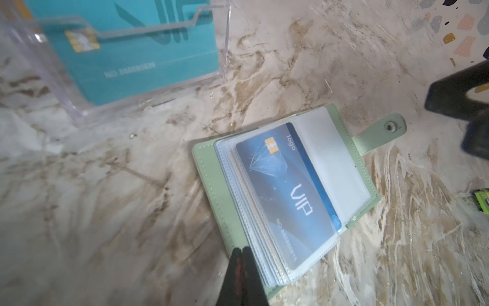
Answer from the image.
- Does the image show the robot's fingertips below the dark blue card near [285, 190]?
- Yes.
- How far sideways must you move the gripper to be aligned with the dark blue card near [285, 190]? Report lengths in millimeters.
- Measured sideways from the fingers, the position of the dark blue card near [285, 190] is 33 millimeters right.
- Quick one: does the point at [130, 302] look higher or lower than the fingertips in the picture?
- The point at [130, 302] is lower in the picture.
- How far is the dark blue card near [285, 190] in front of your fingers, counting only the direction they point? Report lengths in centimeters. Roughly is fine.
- The gripper's remaining advance to be level with the dark blue card near [285, 190] is 4 centimeters.
